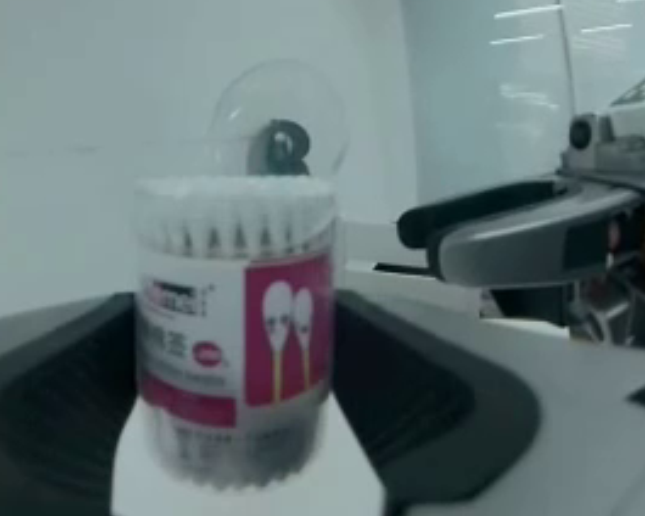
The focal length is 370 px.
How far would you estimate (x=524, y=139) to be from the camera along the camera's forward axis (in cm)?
237.6

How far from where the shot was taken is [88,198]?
0.686 metres

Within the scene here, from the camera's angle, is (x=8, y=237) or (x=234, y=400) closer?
(x=234, y=400)

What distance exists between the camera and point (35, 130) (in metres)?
0.538

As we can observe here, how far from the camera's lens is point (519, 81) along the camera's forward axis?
2.249m

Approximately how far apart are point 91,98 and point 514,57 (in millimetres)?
2619

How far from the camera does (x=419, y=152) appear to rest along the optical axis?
263.4 cm

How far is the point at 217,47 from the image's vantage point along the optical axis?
97.5 cm

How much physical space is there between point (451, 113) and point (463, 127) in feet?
0.437

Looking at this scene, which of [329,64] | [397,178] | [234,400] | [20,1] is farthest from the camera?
[397,178]

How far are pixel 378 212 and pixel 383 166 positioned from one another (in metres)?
0.351

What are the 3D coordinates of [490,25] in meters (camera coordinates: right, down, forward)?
(1.253, -1.484, 2.165)

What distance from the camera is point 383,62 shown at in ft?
8.097

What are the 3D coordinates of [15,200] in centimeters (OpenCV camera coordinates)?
(-56.1, -6.4, 53.9)

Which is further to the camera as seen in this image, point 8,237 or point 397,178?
point 397,178

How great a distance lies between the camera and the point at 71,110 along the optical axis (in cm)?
59.8

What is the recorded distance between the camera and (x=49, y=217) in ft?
2.010

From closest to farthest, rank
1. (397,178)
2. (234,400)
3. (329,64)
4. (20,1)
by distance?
1. (234,400)
2. (20,1)
3. (329,64)
4. (397,178)

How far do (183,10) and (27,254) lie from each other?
768 mm

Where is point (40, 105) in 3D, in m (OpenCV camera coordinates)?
(-0.544, -0.259, 0.532)

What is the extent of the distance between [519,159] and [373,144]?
1.021 m

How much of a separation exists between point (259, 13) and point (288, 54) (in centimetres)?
25.7
